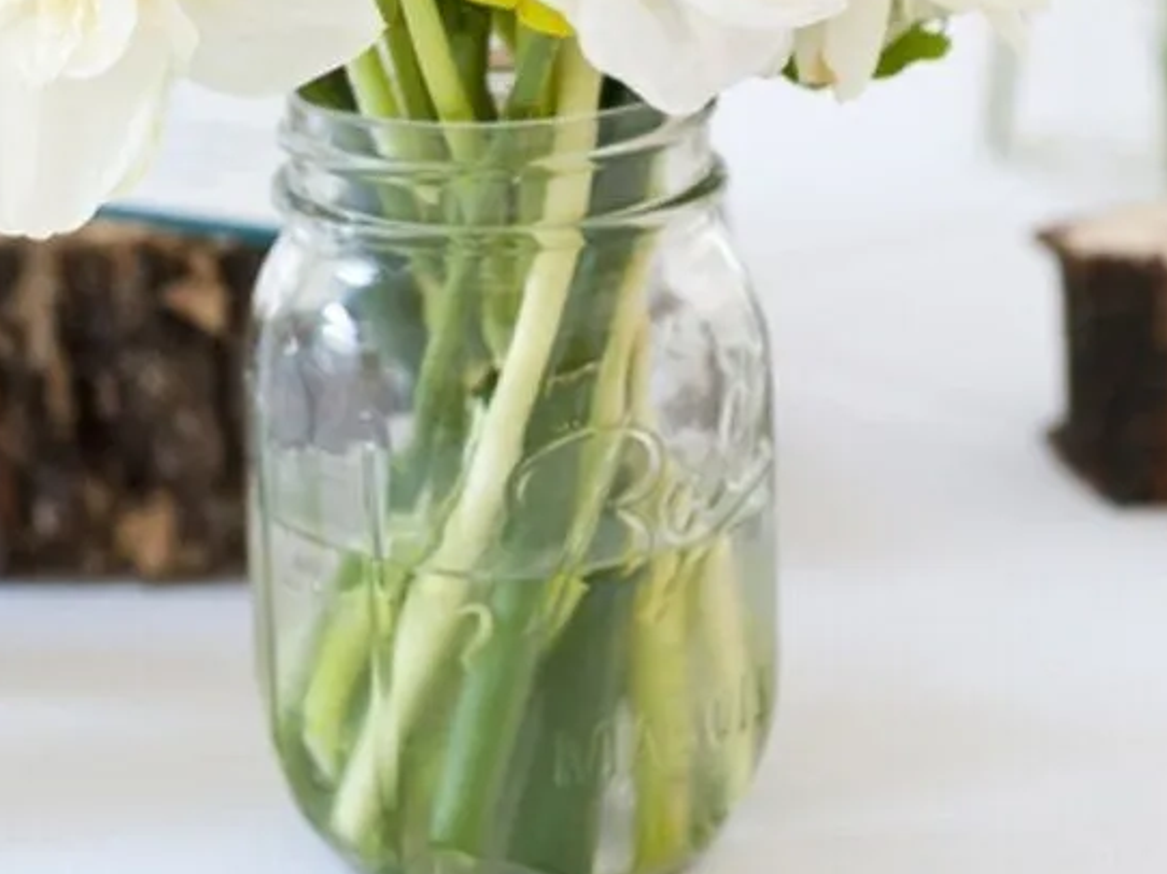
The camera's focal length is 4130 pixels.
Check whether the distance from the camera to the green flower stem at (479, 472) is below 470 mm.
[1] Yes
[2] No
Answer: [2] No
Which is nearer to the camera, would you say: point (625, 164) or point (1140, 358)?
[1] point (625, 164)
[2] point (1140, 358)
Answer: [1] point (625, 164)
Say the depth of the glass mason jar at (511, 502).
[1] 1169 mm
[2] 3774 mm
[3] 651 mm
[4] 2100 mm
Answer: [3] 651 mm
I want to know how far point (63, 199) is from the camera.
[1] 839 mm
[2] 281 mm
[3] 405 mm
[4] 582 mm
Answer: [4] 582 mm
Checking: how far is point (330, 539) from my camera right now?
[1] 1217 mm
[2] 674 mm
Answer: [2] 674 mm
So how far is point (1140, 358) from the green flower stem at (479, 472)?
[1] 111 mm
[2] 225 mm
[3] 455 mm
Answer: [2] 225 mm
